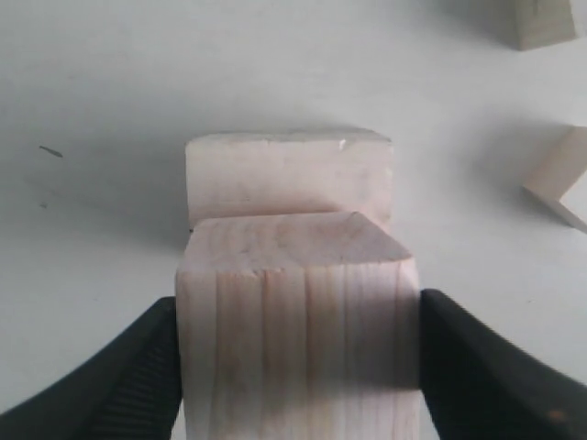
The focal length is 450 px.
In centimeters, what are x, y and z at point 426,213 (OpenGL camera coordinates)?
(7.5, -0.6, -25.1)

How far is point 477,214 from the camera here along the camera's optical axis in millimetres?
250

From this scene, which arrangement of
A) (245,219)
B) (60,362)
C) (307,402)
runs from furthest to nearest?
1. (60,362)
2. (245,219)
3. (307,402)

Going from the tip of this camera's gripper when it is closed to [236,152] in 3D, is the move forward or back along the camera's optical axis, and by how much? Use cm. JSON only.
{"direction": "forward", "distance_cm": 5.1}

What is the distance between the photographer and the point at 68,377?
81 millimetres

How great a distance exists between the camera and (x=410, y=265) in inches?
4.26

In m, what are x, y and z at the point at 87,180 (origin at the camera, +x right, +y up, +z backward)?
(-0.116, 0.012, -0.259)

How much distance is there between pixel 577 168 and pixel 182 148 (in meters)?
0.20

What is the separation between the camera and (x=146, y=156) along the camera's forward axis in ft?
0.83

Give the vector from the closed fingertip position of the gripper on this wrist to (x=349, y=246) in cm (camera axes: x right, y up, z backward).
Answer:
(1.4, 2.2, -0.1)

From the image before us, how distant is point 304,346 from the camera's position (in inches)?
4.16

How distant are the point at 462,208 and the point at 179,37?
17.8 cm

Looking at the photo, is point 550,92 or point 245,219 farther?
point 550,92

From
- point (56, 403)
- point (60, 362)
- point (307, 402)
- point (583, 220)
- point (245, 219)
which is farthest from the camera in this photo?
point (60, 362)

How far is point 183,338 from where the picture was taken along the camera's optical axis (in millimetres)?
105

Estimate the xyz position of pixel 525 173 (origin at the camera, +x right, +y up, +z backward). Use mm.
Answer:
(124, 15, -243)

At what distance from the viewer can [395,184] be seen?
0.25m

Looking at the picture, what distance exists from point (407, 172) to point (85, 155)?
0.590 ft

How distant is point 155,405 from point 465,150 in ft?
0.66

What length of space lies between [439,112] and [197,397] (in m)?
0.19

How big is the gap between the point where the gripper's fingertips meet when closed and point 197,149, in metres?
0.08

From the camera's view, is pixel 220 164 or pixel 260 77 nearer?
pixel 220 164

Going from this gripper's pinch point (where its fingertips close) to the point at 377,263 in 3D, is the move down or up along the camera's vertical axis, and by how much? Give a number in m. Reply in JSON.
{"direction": "up", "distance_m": 0.019}

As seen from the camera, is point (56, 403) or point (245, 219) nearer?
point (56, 403)

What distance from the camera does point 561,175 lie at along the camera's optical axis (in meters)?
0.22

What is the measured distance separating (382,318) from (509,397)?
3.7 centimetres

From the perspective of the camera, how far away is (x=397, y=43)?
23.3cm
